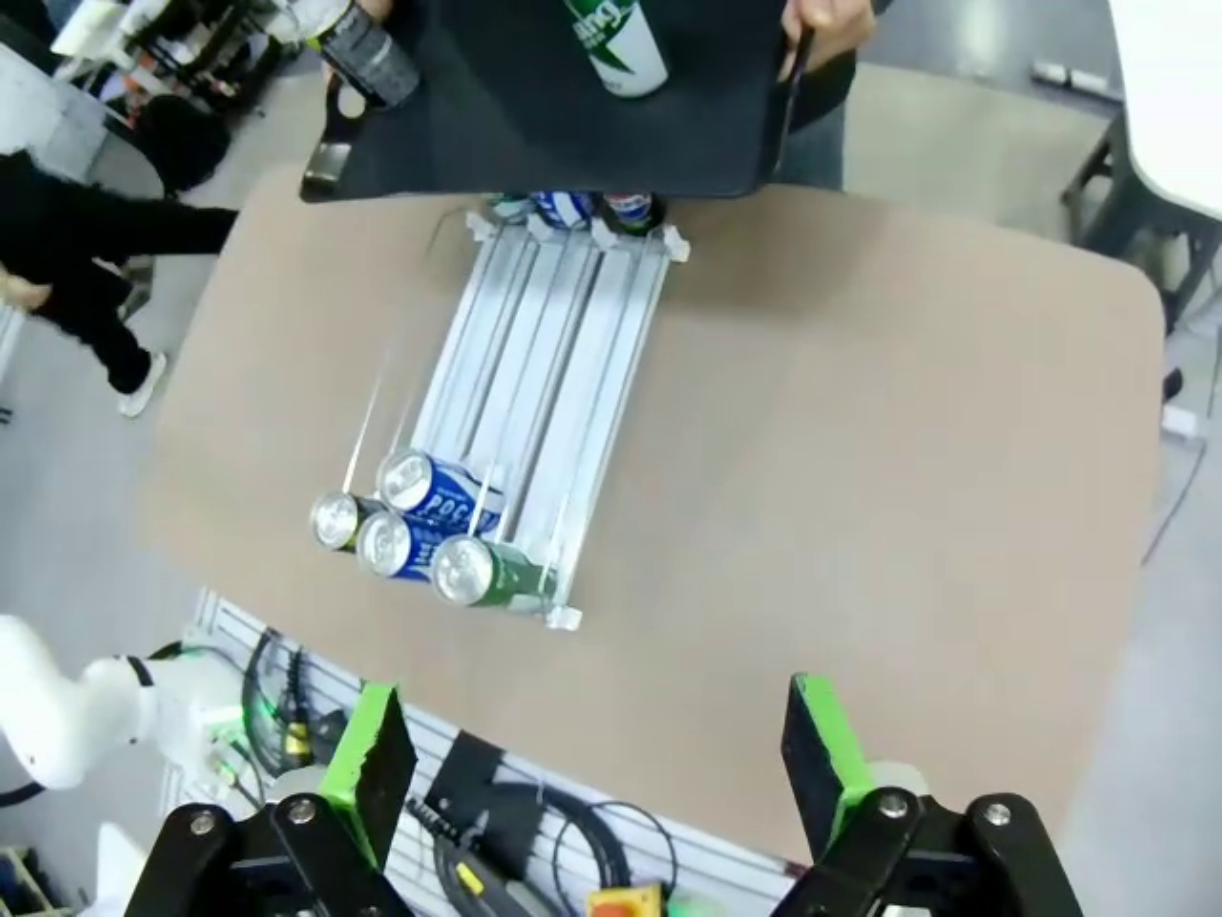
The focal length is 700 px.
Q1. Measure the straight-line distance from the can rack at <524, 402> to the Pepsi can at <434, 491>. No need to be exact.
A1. ~17 centimetres

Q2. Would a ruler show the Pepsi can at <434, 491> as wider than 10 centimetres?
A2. nope

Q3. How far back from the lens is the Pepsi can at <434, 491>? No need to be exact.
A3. ~53 centimetres

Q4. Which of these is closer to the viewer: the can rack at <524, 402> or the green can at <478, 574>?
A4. the green can

